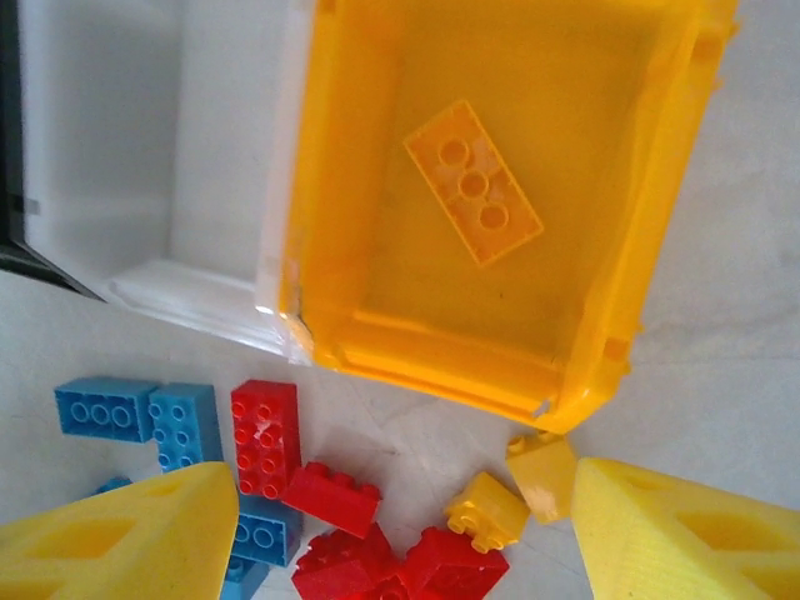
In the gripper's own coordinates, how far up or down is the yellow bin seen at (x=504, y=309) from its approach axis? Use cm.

down: 3.5 cm

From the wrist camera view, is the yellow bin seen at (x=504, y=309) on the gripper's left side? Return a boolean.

false

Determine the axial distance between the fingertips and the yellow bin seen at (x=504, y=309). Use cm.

14.2 cm

